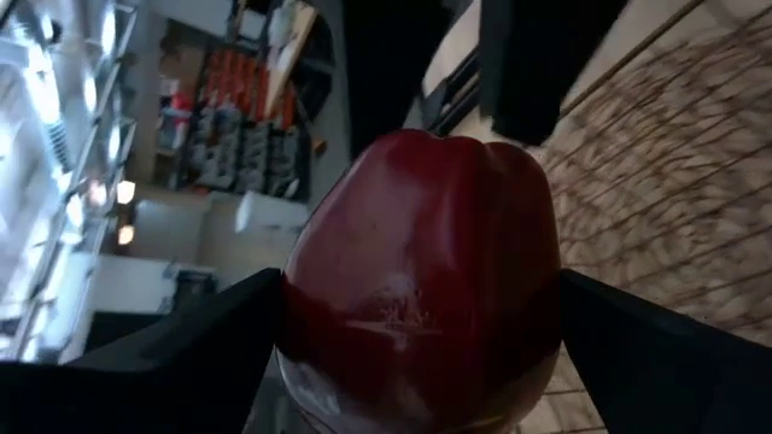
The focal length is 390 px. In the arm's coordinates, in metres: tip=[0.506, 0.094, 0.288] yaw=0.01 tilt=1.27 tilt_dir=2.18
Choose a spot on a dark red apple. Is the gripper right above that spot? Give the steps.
Dark red apple: pixel (419, 341)
Where the gripper would land: (424, 288)
Offset right in the picture ≈ 0.017 m
Offset up in the picture ≈ -0.020 m
Picture right, in the arm's axes = (cos(yaw), sin(yaw)) = (cos(0.01), sin(0.01)) = (1.000, 0.010)
Picture up, in the arm's axes = (-sin(yaw), cos(yaw)) = (-0.010, 1.000)
Move = offset right × picture right + offset up × picture up = 0.017 × (1.000, 0.010) + (-0.020) × (-0.010, 1.000) = (0.017, -0.020) m
Target = tip + move = (0.506, 0.094) + (0.017, -0.020) = (0.523, 0.074) m
Length of the move = √(0.017² + (-0.020)²) = 0.026 m
Lined up (within 0.02 m)? 0.026 ≥ 0.02, so no
